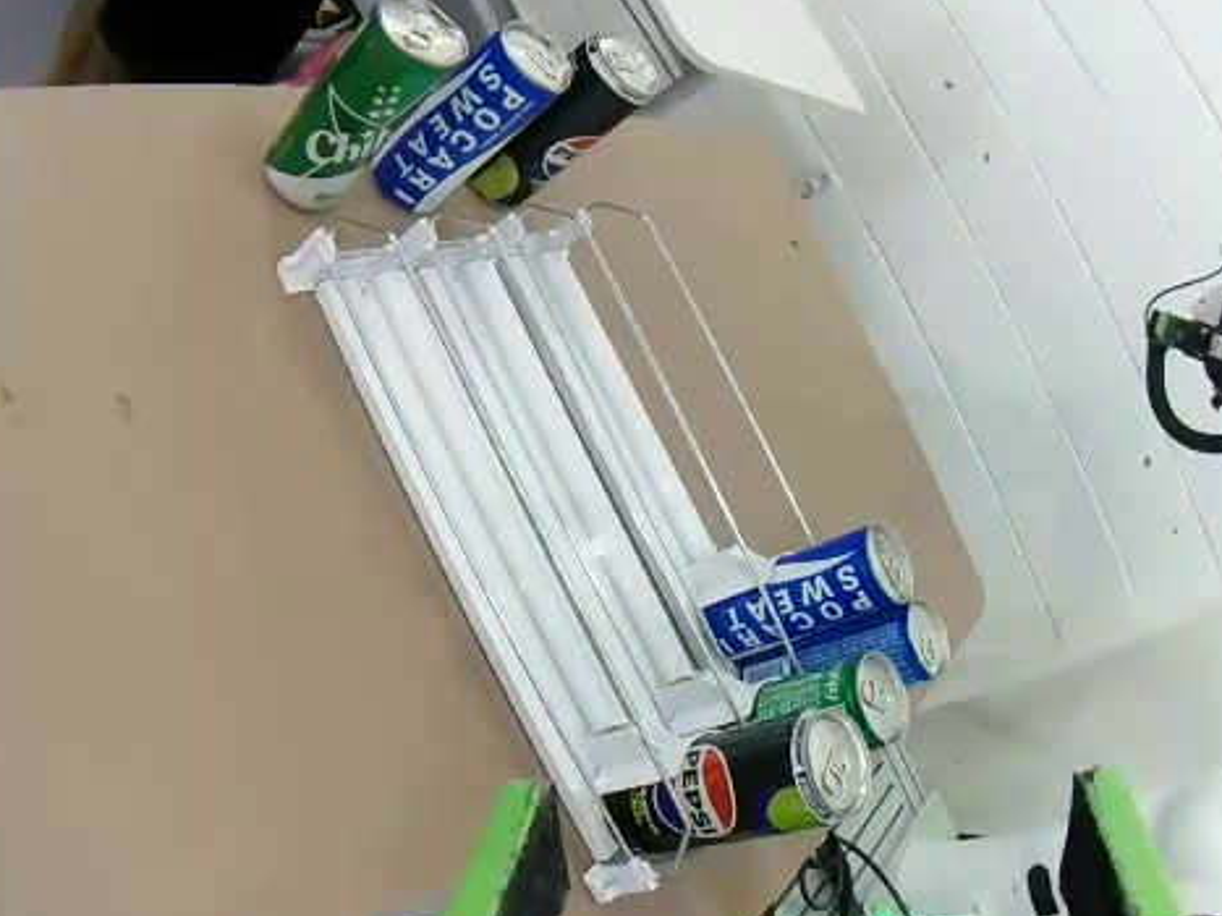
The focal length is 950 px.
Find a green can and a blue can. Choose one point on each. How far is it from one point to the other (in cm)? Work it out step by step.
Green can: at (864, 687), depth ~ 47.6 cm
Blue can: at (851, 577), depth ~ 54.3 cm
Offset in the image plane ~ 5.2 cm
Depth offset = 54.3 - 47.6 = 6.7 cm
Straight-line distance = sqrt(offset in the image plane**2 + depth offset**2) = sqrt(5.2**2 + 6.7**2) = 8.5 cm
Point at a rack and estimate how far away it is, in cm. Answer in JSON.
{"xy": [550, 498], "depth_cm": 54.8}
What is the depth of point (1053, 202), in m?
1.70
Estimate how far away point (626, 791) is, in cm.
47.2
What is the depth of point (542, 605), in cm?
51.3
